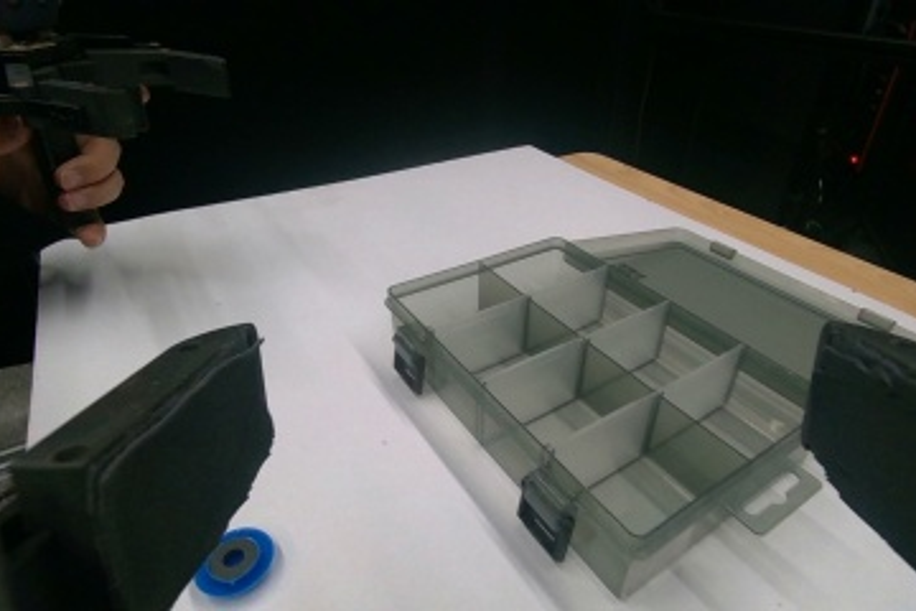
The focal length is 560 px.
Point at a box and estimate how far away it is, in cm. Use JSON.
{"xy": [655, 395], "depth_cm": 24.5}
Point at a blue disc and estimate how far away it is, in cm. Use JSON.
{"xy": [237, 566], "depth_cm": 21.1}
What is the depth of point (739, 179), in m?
1.593
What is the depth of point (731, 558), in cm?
22.4
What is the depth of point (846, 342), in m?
0.078
